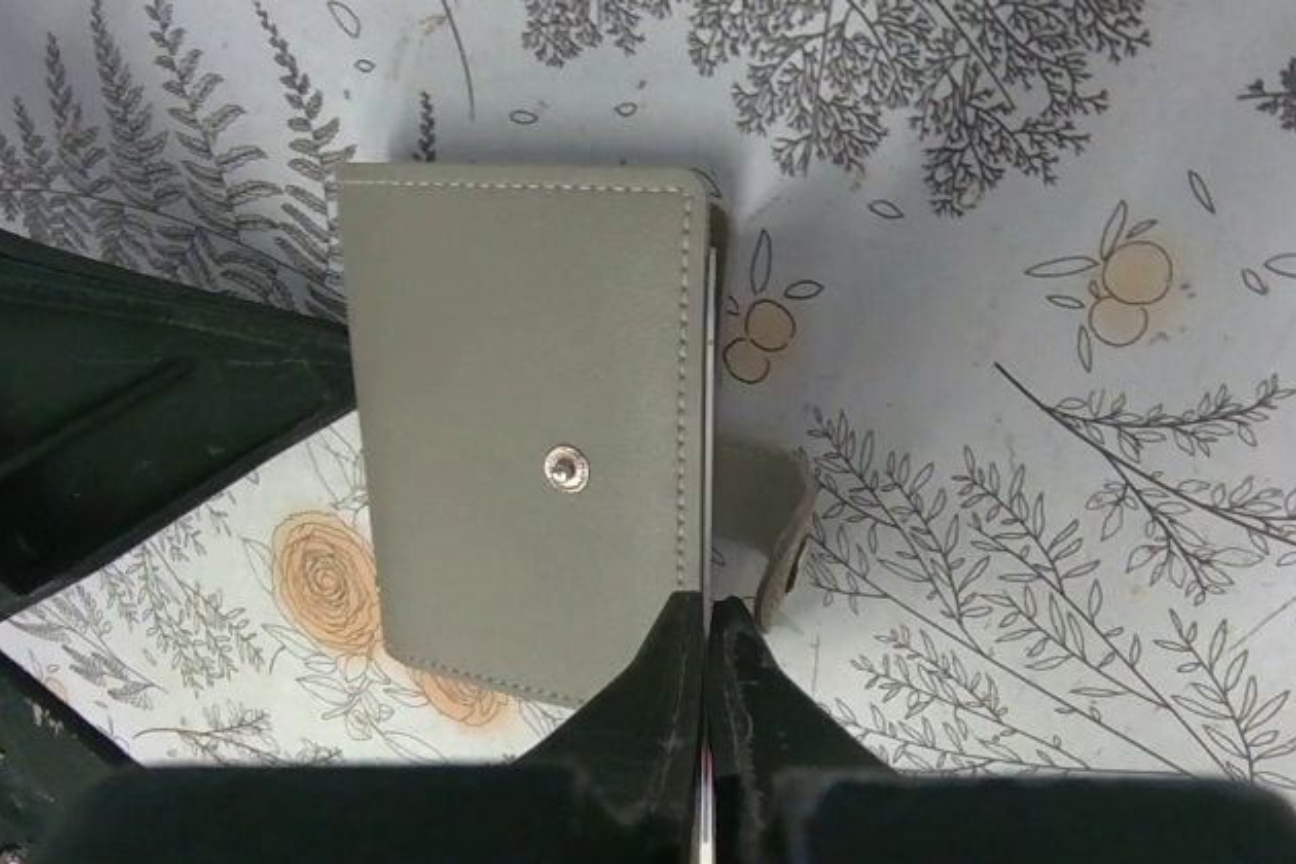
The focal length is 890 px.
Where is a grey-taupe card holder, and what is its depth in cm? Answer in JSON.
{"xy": [533, 303], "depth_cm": 15.1}
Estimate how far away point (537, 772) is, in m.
0.034
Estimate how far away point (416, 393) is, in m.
0.167
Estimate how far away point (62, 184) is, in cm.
21.4
